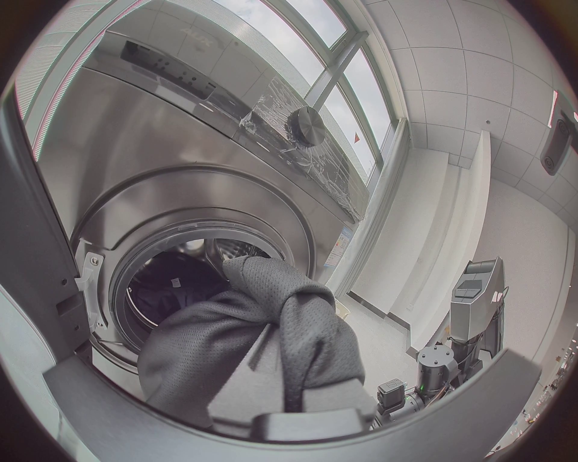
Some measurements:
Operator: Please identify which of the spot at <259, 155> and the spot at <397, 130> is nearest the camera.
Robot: The spot at <259, 155>
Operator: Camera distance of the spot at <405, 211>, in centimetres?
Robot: 206 centimeters
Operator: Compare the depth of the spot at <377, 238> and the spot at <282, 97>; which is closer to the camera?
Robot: The spot at <282, 97>
